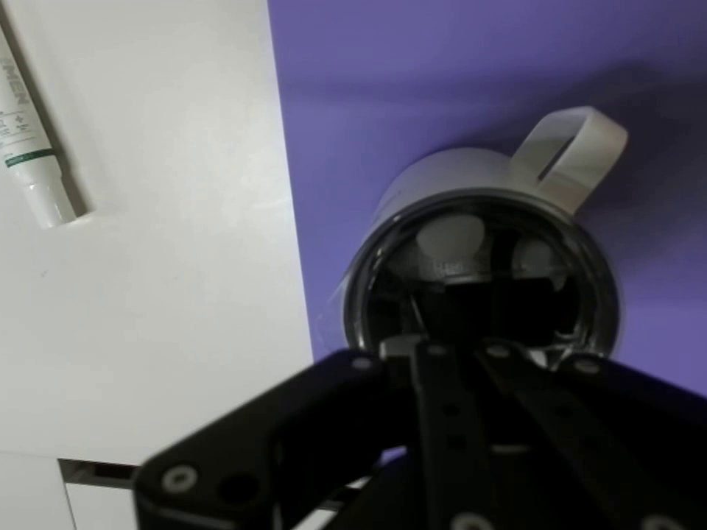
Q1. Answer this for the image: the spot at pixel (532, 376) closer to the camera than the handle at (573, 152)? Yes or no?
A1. yes

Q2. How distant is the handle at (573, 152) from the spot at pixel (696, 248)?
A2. My estimate is 12.6 centimetres.

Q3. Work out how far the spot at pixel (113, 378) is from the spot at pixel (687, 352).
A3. About 31.6 centimetres, straight-line.

